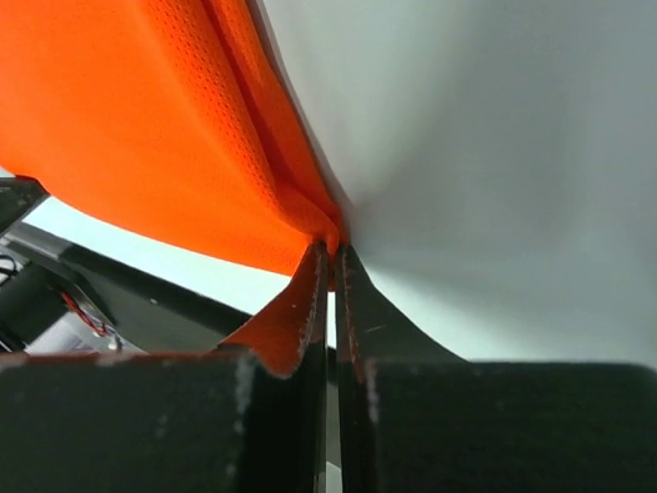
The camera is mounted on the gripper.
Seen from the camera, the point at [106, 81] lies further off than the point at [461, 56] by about 76 mm.
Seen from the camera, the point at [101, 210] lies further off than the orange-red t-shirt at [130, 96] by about 96 mm.
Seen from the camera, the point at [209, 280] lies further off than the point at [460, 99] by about 158 mm.
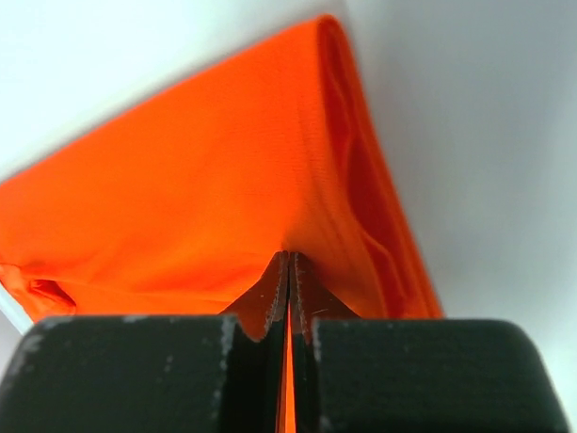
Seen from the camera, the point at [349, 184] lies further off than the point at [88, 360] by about 98 mm.
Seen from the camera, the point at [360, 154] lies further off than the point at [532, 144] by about 22 mm.
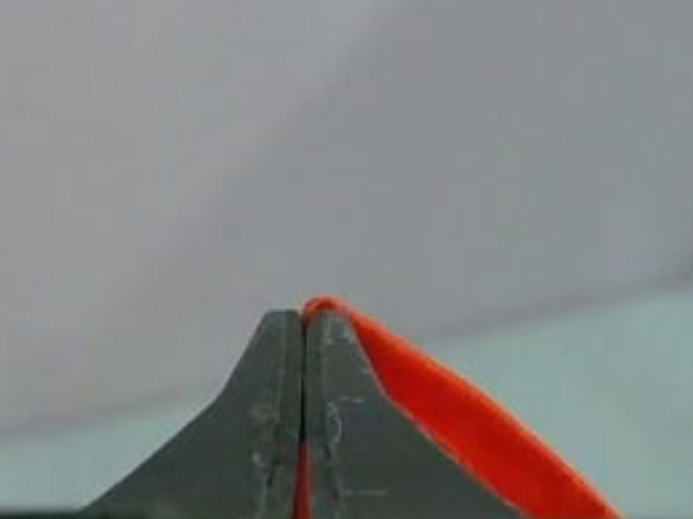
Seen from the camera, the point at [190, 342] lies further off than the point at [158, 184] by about 114 mm.
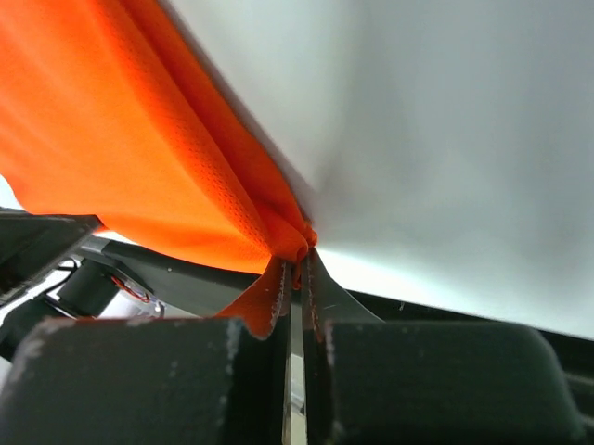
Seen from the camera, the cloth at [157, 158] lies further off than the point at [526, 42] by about 83 mm.
